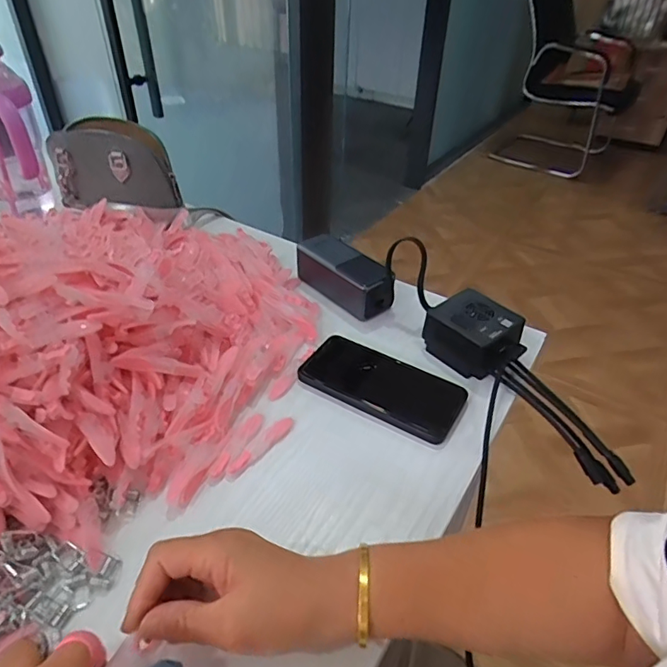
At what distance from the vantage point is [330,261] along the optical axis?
1.956ft

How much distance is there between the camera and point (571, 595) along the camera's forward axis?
30.6 cm

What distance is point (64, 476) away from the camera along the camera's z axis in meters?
0.372

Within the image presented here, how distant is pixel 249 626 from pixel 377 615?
7.5 centimetres

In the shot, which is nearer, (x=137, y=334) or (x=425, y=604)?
(x=425, y=604)

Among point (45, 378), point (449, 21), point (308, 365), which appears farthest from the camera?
point (449, 21)

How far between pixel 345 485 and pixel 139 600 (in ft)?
0.608

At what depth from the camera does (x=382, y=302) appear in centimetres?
58.4

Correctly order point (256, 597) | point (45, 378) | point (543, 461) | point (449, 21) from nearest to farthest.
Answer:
point (256, 597) → point (45, 378) → point (543, 461) → point (449, 21)

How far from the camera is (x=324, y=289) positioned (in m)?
0.620

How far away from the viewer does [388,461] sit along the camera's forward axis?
0.437m

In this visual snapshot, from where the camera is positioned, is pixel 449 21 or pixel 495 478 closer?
pixel 495 478

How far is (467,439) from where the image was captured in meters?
0.445

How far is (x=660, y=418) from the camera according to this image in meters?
1.594

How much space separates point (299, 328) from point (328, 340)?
0.035 metres

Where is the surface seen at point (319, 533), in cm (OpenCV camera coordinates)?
(-1.0, 15.5, 38.5)

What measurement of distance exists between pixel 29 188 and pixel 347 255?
545 mm

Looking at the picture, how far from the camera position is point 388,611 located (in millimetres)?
291

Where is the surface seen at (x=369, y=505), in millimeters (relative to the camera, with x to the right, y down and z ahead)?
(29, 140, 402)

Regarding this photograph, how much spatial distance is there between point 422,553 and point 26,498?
27.8 cm

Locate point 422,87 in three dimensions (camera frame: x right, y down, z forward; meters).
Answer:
(0.417, -1.153, 2.331)

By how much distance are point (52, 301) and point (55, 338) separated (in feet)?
0.137

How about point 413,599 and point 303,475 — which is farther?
point 303,475
